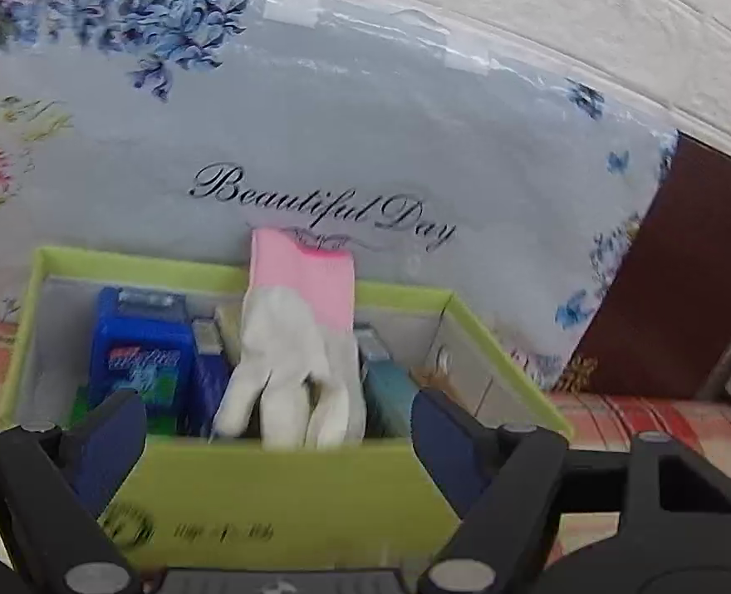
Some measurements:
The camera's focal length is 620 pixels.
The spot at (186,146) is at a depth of 13.3 inches.
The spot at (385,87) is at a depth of 13.6 inches.
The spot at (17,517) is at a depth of 2.7 inches.
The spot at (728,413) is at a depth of 23.1 inches.
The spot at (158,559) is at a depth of 10.2 inches.
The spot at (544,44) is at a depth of 14.6 inches.
